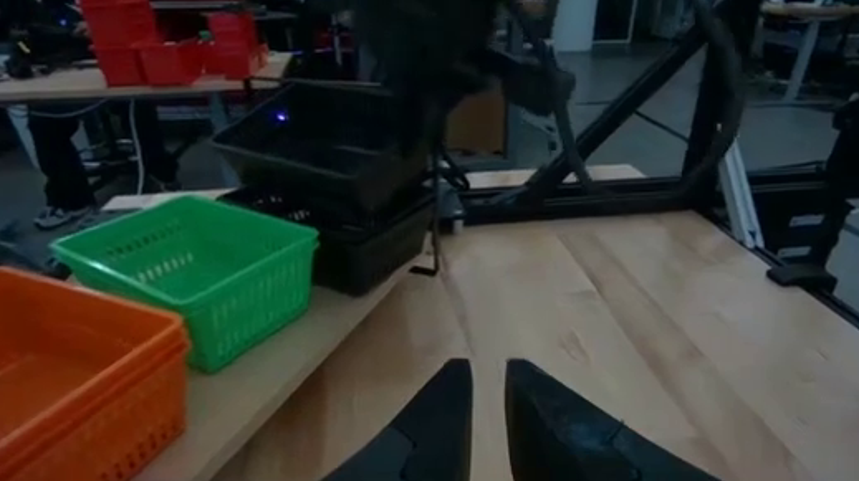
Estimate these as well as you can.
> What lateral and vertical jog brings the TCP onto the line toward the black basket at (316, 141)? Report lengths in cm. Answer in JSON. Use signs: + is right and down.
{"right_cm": -13.0, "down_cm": -2.1}
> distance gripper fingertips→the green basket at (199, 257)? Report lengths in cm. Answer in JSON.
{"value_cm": 40.2}
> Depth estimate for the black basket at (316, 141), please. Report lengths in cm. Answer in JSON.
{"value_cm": 48.7}
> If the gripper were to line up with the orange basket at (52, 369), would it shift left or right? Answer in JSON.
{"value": "left"}
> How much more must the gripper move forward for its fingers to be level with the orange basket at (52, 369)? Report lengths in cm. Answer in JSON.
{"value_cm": 19.5}
